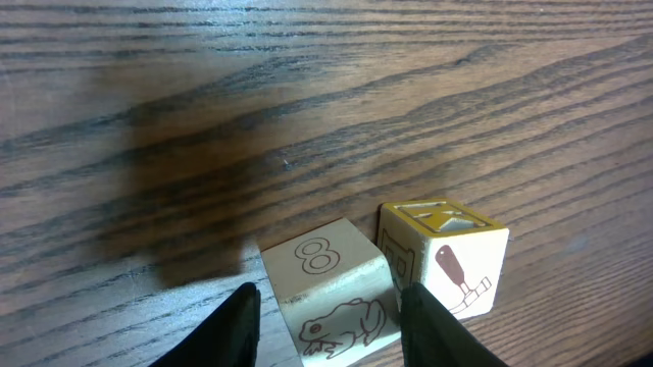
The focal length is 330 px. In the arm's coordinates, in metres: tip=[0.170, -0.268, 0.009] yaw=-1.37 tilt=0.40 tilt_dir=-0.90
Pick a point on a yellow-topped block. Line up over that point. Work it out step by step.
Yellow-topped block: at (445, 254)
Where the gripper would land: (324, 301)
Error right in the picture ≈ 0.033 m
Error up in the picture ≈ 0.014 m
Picture right, in the arm's axes = (cos(yaw), sin(yaw)) = (cos(-1.37), sin(-1.37)) = (0.199, -0.980)
Picture up, in the arm's axes = (-sin(yaw), cos(yaw)) = (0.980, 0.199)
Move = error right × picture right + error up × picture up = 0.033 × (0.199, -0.980) + 0.014 × (0.980, 0.199) = (0.020, -0.030) m
Goal = tip + move = (0.170, -0.268) + (0.020, -0.030) = (0.190, -0.298) m
Length of the move = √(0.020² + (-0.030)²) = 0.036 m
Lined up before moving (within 0.02 m)? 0.036 ≥ 0.02, so no
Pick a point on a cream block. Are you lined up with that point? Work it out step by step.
Cream block: at (325, 291)
Where the gripper would land: (324, 301)
Error right in the picture ≈ -0.002 m
Error up in the picture ≈ 0.009 m
Picture right, in the arm's axes = (cos(yaw), sin(yaw)) = (cos(-1.37), sin(-1.37)) = (0.199, -0.980)
Picture up, in the arm's axes = (-sin(yaw), cos(yaw)) = (0.980, 0.199)
Move = error right × picture right + error up × picture up = -0.002 × (0.199, -0.980) + 0.009 × (0.980, 0.199) = (0.008, 0.004) m
Goal = tip + move = (0.170, -0.268) + (0.008, 0.004) = (0.178, -0.264) m
Length of the move = √(0.008² + 0.004²) = 0.009 m
Lined up (within 0.02 m)? 0.009 < 0.02, so yes
